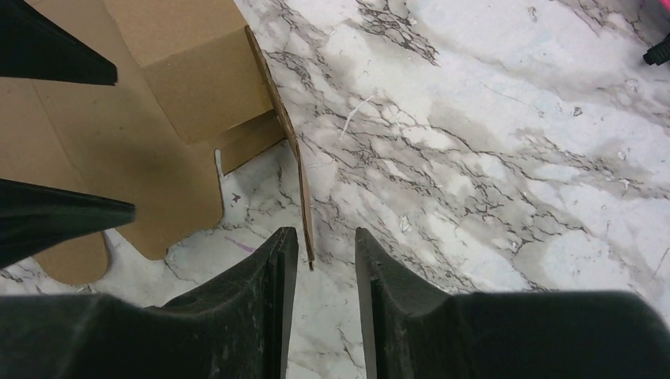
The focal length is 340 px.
measured depth of the spot at [607, 193]	228 millimeters.
depth to the spot at [107, 39]	251 millimeters.
depth at the spot at [260, 159]	236 millimeters.
the spot at [624, 94] vs the spot at [212, 106] farther	The spot at [624, 94].
